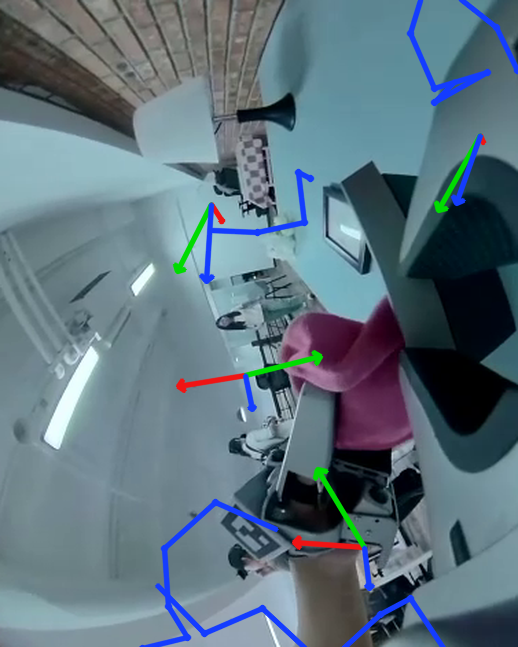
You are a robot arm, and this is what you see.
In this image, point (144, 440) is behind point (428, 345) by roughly 285 centimetres.
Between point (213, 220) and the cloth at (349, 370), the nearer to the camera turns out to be the cloth at (349, 370).
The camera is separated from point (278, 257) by 73 centimetres.
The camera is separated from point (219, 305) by 495 centimetres.
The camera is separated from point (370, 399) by 12 centimetres.
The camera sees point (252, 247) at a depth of 445 centimetres.
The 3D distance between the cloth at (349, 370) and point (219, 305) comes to 497 centimetres.
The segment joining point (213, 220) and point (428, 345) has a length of 457 centimetres.
